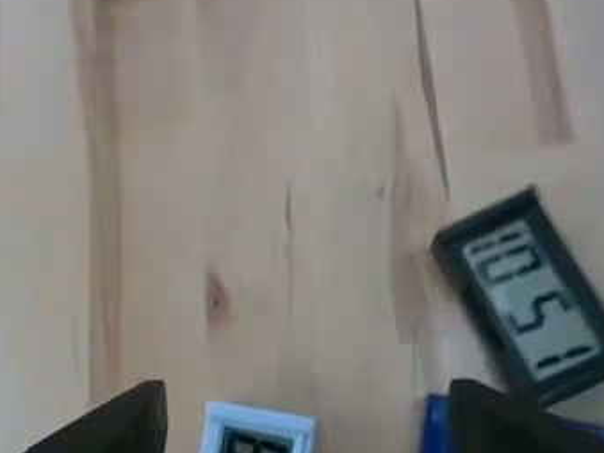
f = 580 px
How close are the fingertips to the grey display seen at <505, 255>, distance-wise (meters)? Answer in a sentence.
=> That's about 0.097 meters.
